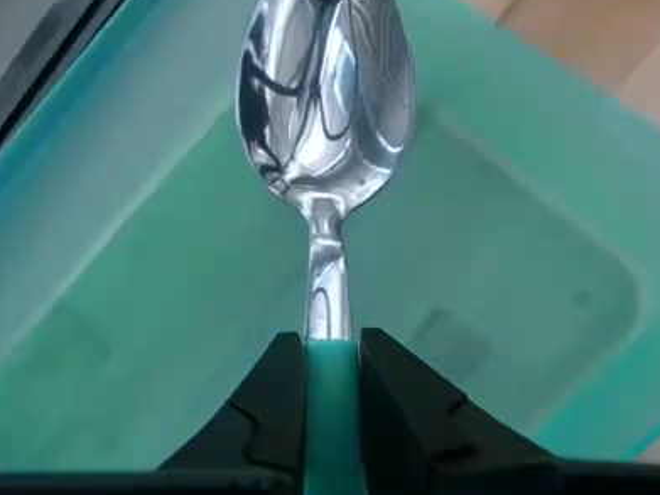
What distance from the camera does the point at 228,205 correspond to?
22.1cm

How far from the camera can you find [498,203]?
195 millimetres

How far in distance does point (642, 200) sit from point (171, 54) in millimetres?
194

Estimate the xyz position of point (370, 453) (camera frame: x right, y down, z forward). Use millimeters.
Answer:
(6, 30, 80)

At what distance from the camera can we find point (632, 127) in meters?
0.189

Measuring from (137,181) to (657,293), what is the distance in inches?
7.83

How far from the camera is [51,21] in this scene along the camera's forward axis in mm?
258

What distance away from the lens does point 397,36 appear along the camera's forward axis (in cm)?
11.5

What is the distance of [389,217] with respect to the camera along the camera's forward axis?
0.203 meters

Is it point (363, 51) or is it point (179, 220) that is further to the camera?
point (179, 220)

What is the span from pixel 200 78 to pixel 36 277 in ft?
0.390

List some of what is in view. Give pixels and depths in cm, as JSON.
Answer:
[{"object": "silver spoon", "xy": [328, 76], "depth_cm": 10.9}]

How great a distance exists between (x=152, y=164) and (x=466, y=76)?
0.133 metres

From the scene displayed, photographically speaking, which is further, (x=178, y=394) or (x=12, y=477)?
(x=178, y=394)

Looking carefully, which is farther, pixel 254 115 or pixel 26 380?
pixel 26 380

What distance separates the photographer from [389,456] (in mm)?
72

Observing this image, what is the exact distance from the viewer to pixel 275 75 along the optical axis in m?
0.110

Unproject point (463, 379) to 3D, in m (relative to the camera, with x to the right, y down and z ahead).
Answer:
(0.044, 0.044, 0.187)
